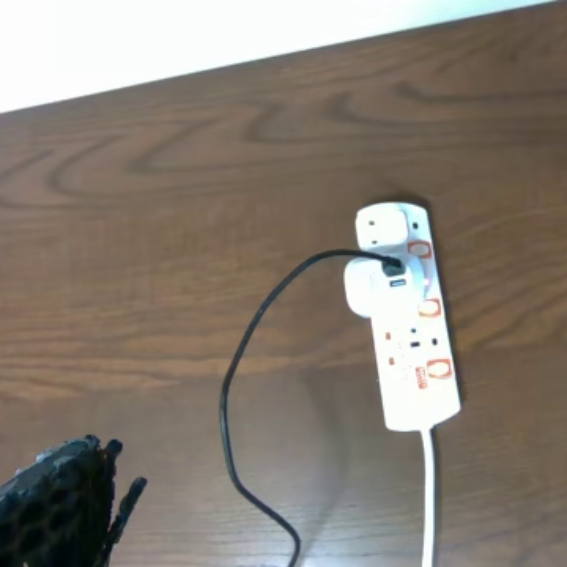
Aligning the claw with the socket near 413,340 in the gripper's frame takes 5.3 cm to the right and 16.4 cm down.
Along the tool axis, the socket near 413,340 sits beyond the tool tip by 31.7 cm.
